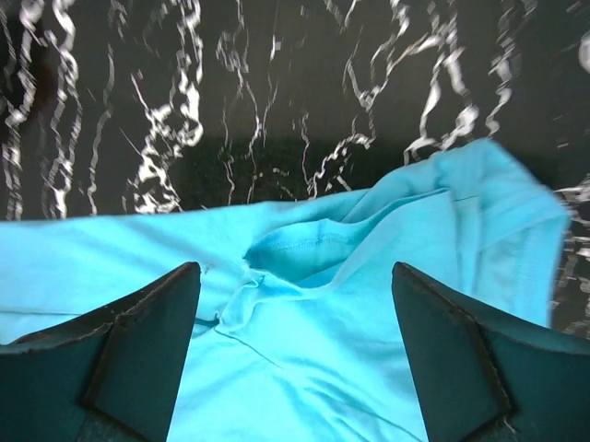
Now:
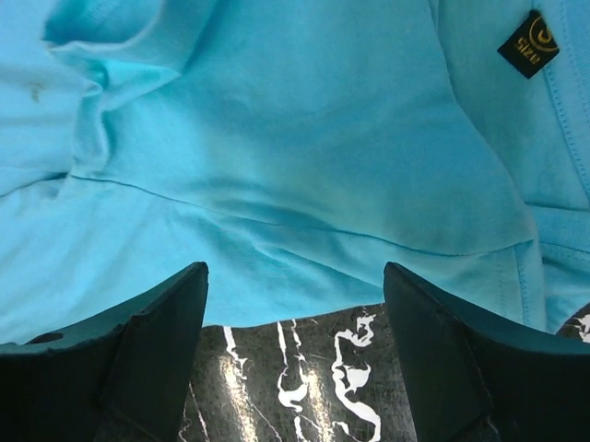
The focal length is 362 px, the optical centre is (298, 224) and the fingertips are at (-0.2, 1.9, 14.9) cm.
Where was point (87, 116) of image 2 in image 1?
[240, 297]
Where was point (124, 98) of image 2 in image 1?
[274, 299]
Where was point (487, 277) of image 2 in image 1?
out of view
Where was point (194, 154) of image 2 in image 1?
[301, 341]
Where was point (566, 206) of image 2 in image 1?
out of view
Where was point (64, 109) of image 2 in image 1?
[223, 285]
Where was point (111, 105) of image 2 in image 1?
[264, 300]
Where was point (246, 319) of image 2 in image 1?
out of view
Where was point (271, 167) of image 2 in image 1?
[351, 366]
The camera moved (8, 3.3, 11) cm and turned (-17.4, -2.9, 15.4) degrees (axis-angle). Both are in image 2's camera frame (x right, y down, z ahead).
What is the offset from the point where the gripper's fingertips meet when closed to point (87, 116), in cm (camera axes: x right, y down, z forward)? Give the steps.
In image 1: (240, 297)
Lens distortion: small
With the camera's turn undone = (240, 297) rotated by (17.4, 2.9, -15.4) degrees = (266, 197)
Parallax in x = 266 - 87 = 179 px
Pixels from centre = 266 - 298 = -32 px
Depth = (focal length × move right - pixels from centre × move ahead) / parallax = (362 × 8 - (-32) × 11) / 179 = (2896 - (-352)) / 179 = 3248 / 179 = 18.1 cm
Right of the camera ≈ -10.7 cm
Down from the camera ≈ -5.5 cm
Offset = (right, down, depth) - fingertips = (-10.7, -5.5, 18.1) - (-0.2, 1.9, 14.9) = (-10.5, -7.4, 3.2) cm
Between the fingers? no
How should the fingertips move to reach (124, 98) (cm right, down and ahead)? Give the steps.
In image 1: (274, 299)
Lens distortion: small
With the camera's turn undone = (274, 299) rotated by (17.4, 2.9, -15.4) degrees = (298, 190)
Parallax in x = 298 - 124 = 174 px
Pixels from centre = 298 - 298 = 0 px
Depth = (focal length × move right - pixels from centre × move ahead) / parallax = (362 × 8 - 0 × 11) / 174 = (2896 - 0) / 174 = 2896 / 174 = 16.6 cm
Right of the camera = (x - centre x) × depth / focal length = (124 - 298) × 16.6 / 362 = -8.0 cm
Down from the camera = (y - centre y) × depth / focal length = (98 - 224) × 16.6 / 362 = -5.8 cm
Offset = (right, down, depth) - fingertips = (-8.0, -5.8, 16.6) - (-0.2, 1.9, 14.9) = (-7.8, -7.7, 1.7) cm
Between the fingers? no
